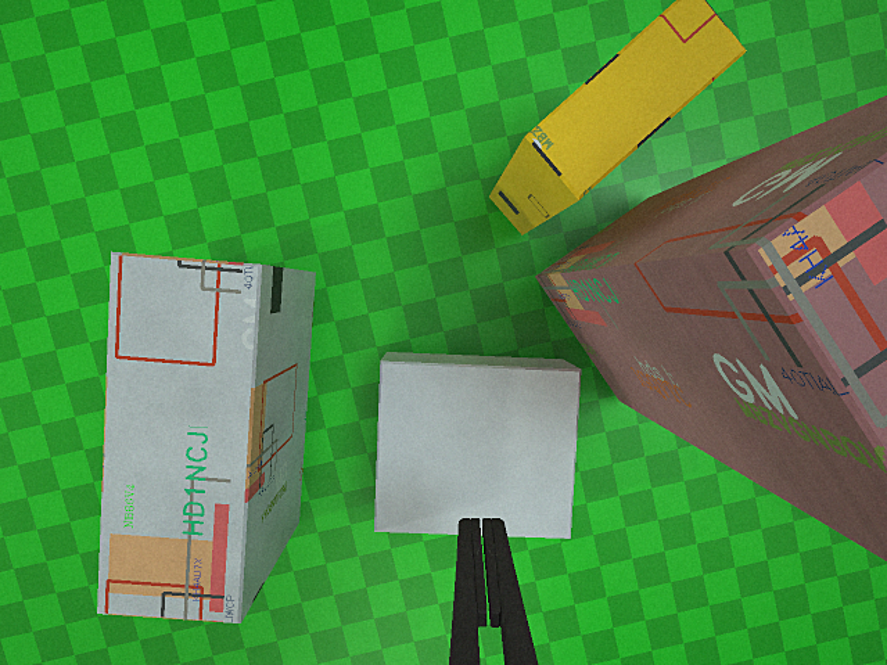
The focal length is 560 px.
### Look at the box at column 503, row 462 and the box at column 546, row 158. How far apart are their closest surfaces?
~4.8cm

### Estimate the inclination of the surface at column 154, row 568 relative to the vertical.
~90 degrees

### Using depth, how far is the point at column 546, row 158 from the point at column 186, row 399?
~11.4cm

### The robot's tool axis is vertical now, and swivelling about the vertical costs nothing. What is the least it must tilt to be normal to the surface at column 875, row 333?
~0 degrees

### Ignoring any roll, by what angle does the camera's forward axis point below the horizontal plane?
~86 degrees

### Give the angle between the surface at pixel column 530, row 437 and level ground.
~0 degrees

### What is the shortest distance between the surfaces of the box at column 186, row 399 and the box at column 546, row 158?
~7.4cm

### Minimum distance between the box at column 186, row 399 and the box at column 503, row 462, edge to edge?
~3.0cm

